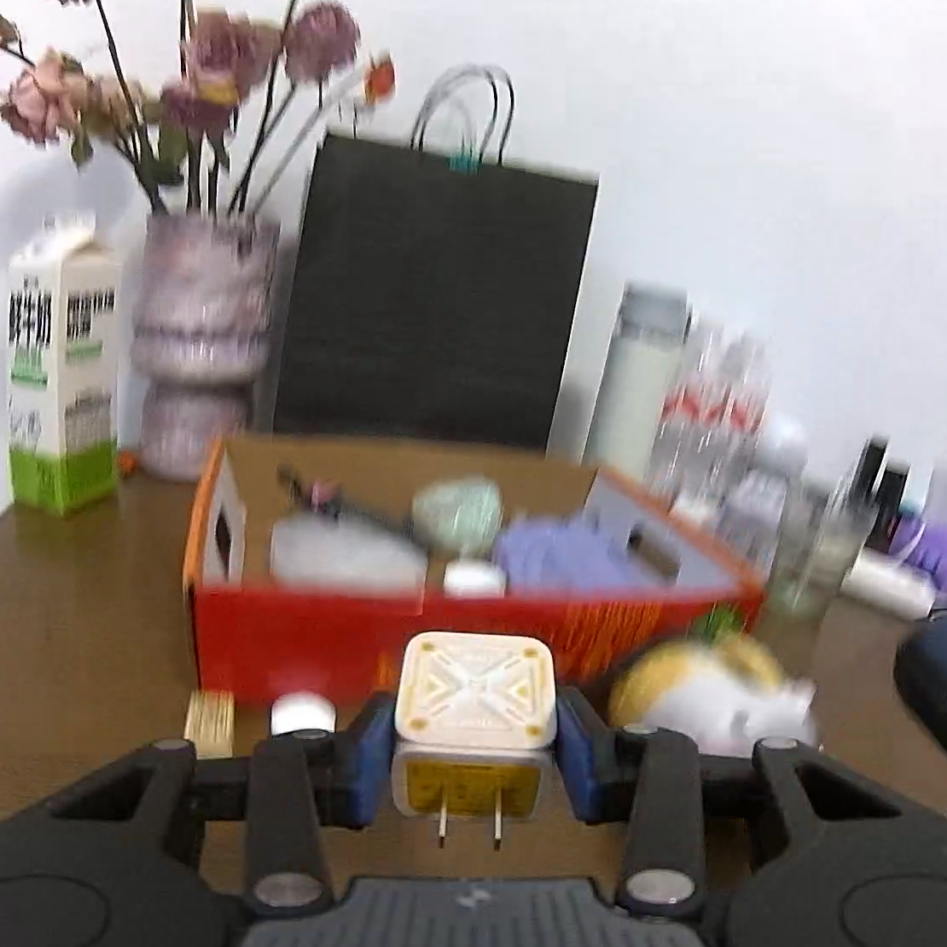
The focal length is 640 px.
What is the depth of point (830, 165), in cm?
62.2
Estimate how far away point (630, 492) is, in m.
0.501
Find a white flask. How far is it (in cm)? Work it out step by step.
Pixel: (638, 386)
Endpoints: (603, 371), (670, 388)
Span in pixels = sqrt((670 - 603)^2 + (388 - 371)^2) = 69 px
Real span ≈ 6.3 cm
Distance from the camera = focal length * real span / span in pixels = 640 * 6.3 / 69 = 58.4 cm
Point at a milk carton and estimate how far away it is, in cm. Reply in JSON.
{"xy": [62, 386], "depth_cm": 38.4}
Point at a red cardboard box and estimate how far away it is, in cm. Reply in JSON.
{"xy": [314, 633], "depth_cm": 27.1}
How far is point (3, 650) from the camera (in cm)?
27.4
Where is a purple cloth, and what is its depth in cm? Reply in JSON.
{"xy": [561, 552], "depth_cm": 46.1}
